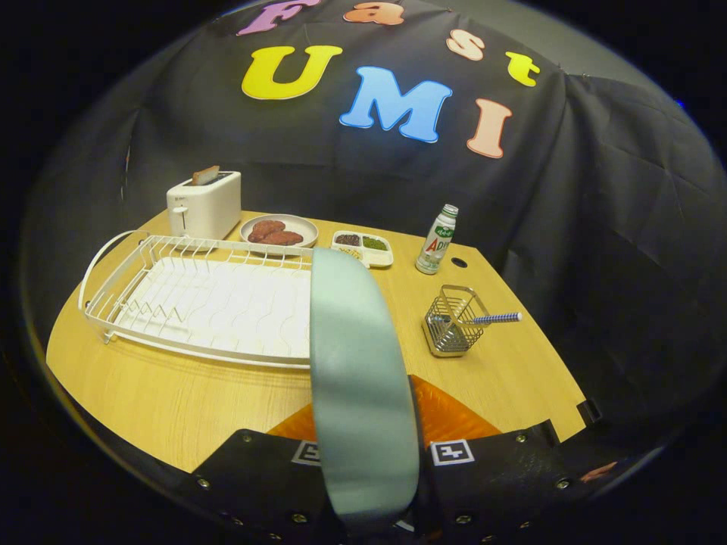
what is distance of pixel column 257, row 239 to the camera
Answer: 58.5 cm
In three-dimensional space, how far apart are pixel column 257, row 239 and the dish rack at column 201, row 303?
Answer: 25.7 cm
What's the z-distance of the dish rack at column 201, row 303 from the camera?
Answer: 38.3 cm
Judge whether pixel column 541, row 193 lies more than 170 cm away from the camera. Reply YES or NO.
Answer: NO
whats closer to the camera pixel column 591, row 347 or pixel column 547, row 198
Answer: pixel column 591, row 347
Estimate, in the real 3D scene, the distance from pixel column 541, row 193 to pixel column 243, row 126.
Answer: 122.9 cm
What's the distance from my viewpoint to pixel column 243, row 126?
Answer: 65.2 cm
